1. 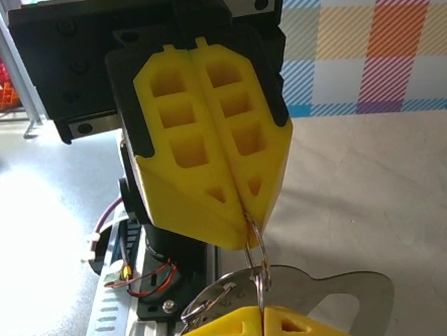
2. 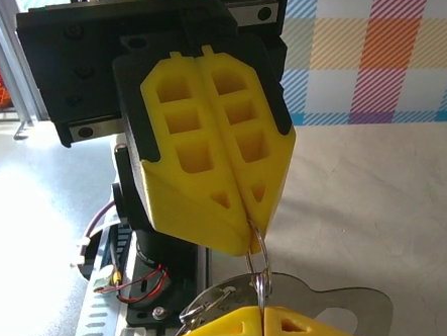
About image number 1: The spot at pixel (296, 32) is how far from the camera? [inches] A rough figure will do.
25

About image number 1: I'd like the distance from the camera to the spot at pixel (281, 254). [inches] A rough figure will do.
18

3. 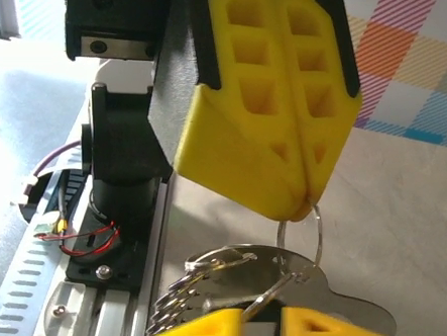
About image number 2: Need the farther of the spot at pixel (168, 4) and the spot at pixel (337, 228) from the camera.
spot at pixel (337, 228)

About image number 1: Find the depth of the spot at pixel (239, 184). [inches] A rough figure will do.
5

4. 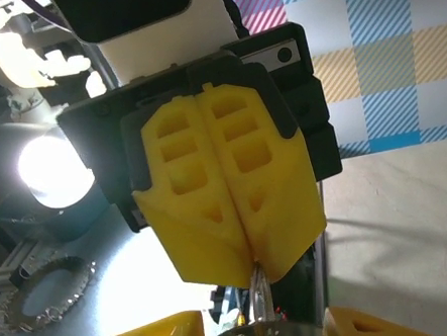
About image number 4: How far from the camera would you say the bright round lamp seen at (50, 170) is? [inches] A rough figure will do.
24

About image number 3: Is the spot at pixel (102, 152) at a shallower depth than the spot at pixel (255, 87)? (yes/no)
No

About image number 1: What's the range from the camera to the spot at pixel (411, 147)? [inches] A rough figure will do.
23

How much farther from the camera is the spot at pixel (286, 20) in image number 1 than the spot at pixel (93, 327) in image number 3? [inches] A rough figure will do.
11

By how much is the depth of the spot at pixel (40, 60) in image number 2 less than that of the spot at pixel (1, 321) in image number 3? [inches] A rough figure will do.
8

